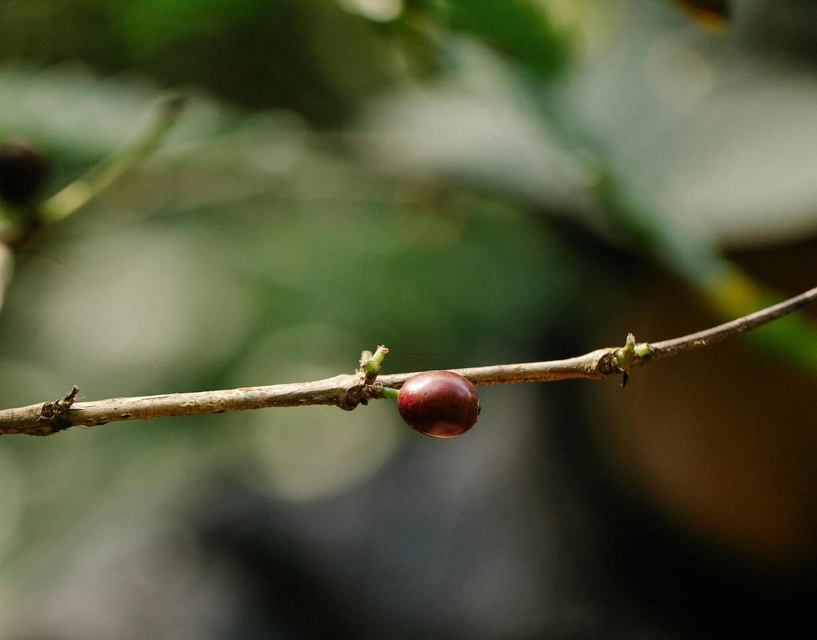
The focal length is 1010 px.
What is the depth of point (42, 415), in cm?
16.8
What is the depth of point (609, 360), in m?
0.17
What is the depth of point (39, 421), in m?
0.17
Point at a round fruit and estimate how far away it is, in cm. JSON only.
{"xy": [439, 404], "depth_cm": 16.2}
